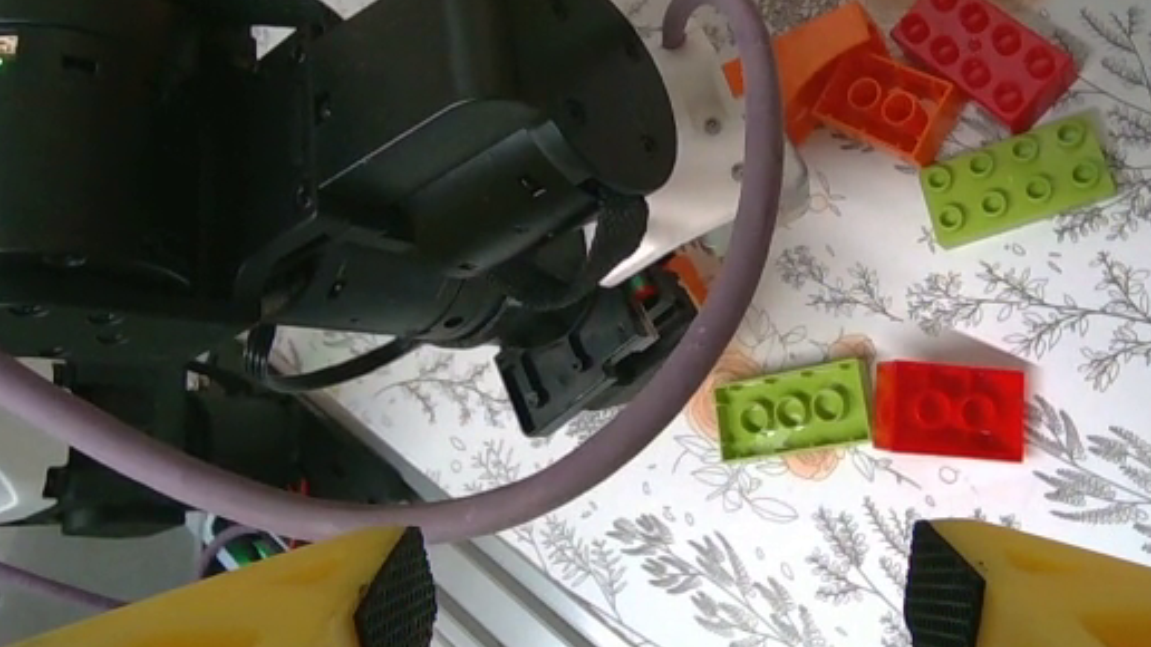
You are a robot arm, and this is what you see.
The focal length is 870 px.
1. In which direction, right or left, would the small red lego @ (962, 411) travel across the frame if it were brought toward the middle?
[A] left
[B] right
A
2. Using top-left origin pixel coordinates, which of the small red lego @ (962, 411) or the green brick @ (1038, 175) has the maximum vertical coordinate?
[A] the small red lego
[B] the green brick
A
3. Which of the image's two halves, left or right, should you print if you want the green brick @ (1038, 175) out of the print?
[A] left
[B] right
A
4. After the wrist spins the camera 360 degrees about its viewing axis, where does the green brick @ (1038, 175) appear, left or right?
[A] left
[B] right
B
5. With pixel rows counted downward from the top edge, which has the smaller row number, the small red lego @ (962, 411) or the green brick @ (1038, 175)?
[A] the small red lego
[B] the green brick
B
